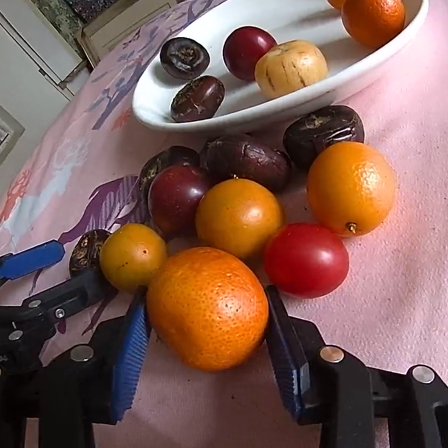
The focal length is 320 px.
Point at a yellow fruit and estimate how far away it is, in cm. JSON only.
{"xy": [133, 254], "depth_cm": 15.1}
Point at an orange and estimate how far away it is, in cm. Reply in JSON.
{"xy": [207, 305], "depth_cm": 9.6}
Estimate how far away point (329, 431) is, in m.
0.050
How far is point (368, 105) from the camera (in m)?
0.157
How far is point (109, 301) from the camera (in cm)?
18.4
